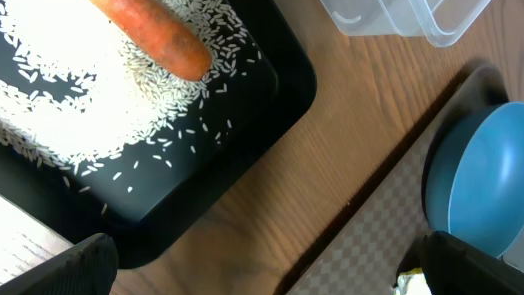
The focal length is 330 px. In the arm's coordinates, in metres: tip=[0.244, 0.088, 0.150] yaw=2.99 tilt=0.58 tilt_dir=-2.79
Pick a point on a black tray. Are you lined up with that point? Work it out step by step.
Black tray: at (146, 224)
Going straight down, the gripper lands at: (159, 145)
Offset right in the picture ≈ -0.013 m
Offset up in the picture ≈ -0.055 m
Picture right, in the arm's axes = (cos(yaw), sin(yaw)) = (cos(2.99), sin(2.99)) = (-0.989, 0.151)
Picture up, in the arm's axes = (-sin(yaw), cos(yaw)) = (-0.151, -0.989)
Move = offset right × picture right + offset up × picture up = -0.013 × (-0.989, 0.151) + (-0.055) × (-0.151, -0.989) = (0.021, 0.052) m
Goal = tip + move = (0.244, 0.088) + (0.021, 0.052) = (0.265, 0.140) m
Distance to move = √(0.021² + 0.052²) = 0.056 m
Lined up (within 0.02 m)? 0.056 ≥ 0.02, so no
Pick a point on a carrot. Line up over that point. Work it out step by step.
Carrot: at (158, 31)
Going straight down, the gripper lands at: (159, 145)
Offset right in the picture ≈ -0.002 m
Offset up in the picture ≈ 0.075 m
Picture right, in the arm's axes = (cos(yaw), sin(yaw)) = (cos(2.99), sin(2.99)) = (-0.989, 0.151)
Picture up, in the arm's axes = (-sin(yaw), cos(yaw)) = (-0.151, -0.989)
Move = offset right × picture right + offset up × picture up = -0.002 × (-0.989, 0.151) + 0.075 × (-0.151, -0.989) = (-0.009, -0.074) m
Goal = tip + move = (0.244, 0.088) + (-0.009, -0.074) = (0.235, 0.014) m
Distance to move = √((-0.009)² + (-0.074)²) = 0.075 m
Lined up before moving (within 0.02 m)? 0.075 ≥ 0.02, so no
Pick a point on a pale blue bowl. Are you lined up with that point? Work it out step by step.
Pale blue bowl: at (489, 160)
Going straight down, the gripper lands at: (159, 145)
Offset right in the picture ≈ 0.419 m
Offset up in the picture ≈ -0.058 m
Picture right, in the arm's axes = (cos(yaw), sin(yaw)) = (cos(2.99), sin(2.99)) = (-0.989, 0.151)
Picture up, in the arm's axes = (-sin(yaw), cos(yaw)) = (-0.151, -0.989)
Move = offset right × picture right + offset up × picture up = 0.419 × (-0.989, 0.151) + (-0.058) × (-0.151, -0.989) = (-0.406, 0.121) m
Goal = tip + move = (0.244, 0.088) + (-0.406, 0.121) = (-0.162, 0.209) m
Distance to move = √((-0.406)² + 0.121²) = 0.424 m
Lined up (within 0.02 m)? 0.424 ≥ 0.02, so no
